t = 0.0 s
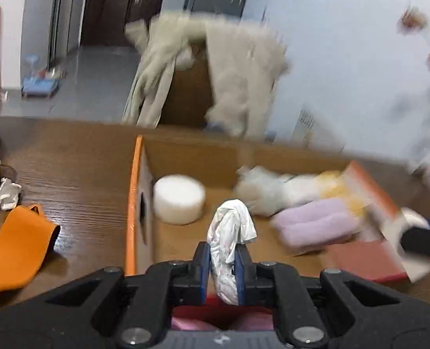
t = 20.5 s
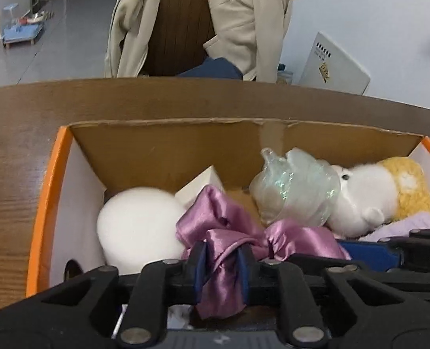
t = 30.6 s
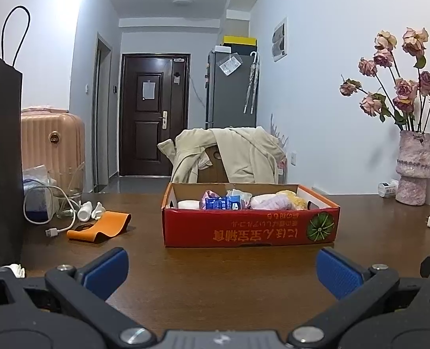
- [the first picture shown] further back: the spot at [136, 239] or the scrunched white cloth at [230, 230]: spot at [136, 239]
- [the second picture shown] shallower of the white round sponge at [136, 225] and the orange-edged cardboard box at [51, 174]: orange-edged cardboard box
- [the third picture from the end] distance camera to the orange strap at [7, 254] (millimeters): 231
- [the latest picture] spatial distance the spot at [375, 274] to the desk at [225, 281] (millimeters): 324
